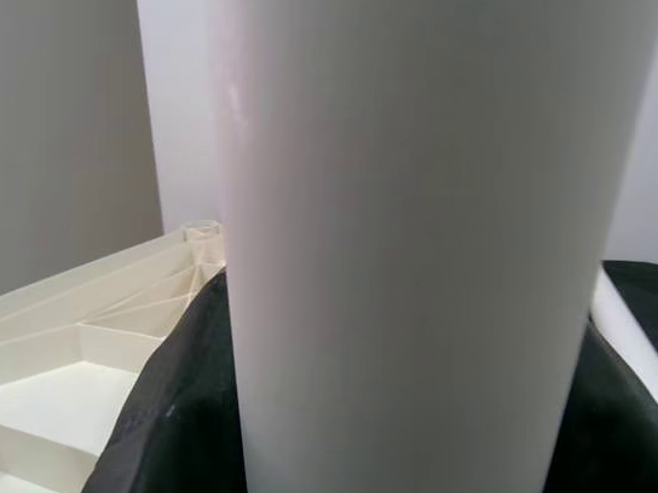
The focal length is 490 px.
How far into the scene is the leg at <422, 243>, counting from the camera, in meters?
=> approx. 0.051 m
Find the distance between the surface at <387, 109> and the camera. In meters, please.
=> approx. 0.046 m
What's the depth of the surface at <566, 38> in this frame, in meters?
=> approx. 0.044 m
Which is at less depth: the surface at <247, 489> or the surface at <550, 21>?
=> the surface at <550, 21>
